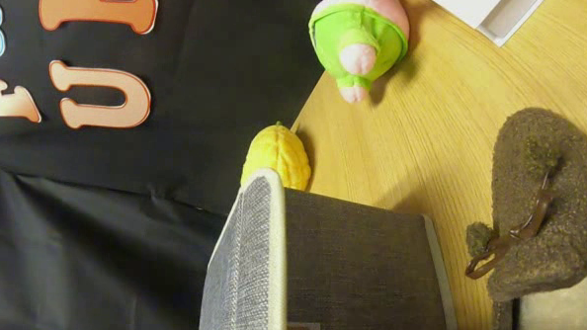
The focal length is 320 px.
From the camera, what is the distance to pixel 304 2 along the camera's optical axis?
0.59m

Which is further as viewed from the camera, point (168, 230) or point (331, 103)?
point (168, 230)

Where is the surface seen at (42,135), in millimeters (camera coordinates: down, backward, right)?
(-158, -859, -832)

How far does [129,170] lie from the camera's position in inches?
41.05

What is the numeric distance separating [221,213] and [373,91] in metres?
0.87

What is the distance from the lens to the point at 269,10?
608 mm

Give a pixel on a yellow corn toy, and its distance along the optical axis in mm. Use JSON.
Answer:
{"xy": [278, 156], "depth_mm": 555}

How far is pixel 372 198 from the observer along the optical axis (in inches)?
15.60

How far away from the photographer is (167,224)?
1.04 metres

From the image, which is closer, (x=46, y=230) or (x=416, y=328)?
(x=416, y=328)

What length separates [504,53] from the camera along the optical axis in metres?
0.23

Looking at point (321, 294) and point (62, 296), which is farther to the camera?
point (62, 296)

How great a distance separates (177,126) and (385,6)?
0.72m

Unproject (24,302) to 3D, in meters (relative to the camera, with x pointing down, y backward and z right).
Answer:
(0.495, -0.721, -0.920)

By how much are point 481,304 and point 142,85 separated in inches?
33.40

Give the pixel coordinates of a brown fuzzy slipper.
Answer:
(558, 235)

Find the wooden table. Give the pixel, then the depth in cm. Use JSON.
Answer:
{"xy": [460, 117], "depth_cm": 27.8}

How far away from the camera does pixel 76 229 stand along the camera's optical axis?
932 mm

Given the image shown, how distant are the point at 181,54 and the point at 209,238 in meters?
0.70

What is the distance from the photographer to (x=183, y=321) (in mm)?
855

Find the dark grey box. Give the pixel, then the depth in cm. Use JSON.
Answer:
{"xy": [366, 294], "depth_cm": 19.4}
